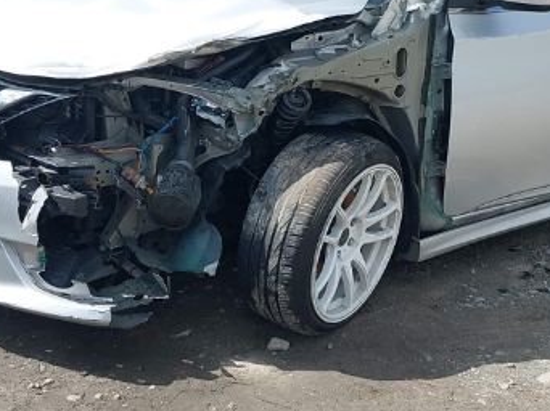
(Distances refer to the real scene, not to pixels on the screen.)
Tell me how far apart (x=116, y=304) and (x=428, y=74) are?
1.36m

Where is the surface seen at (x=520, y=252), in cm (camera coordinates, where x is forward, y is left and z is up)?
(473, -106, -20)

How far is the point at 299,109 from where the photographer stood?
3819 mm

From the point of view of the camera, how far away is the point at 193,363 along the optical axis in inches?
149

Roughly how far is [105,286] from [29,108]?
0.64 metres

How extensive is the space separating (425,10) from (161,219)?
1.19 m

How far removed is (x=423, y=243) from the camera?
13.7 ft

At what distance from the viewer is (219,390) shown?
364cm

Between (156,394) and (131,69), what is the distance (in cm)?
104

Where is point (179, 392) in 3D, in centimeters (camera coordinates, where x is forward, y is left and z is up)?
(363, 31, -60)

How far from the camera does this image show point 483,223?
14.2 feet

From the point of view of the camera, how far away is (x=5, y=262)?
3.56 meters

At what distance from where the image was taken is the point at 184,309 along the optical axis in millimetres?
4082

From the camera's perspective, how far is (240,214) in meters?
4.04

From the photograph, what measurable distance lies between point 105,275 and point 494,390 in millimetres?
1361

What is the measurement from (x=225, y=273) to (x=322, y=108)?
805mm

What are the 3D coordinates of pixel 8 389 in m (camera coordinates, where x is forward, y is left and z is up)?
(3.59, 0.84, -0.58)

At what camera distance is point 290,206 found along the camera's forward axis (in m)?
3.68
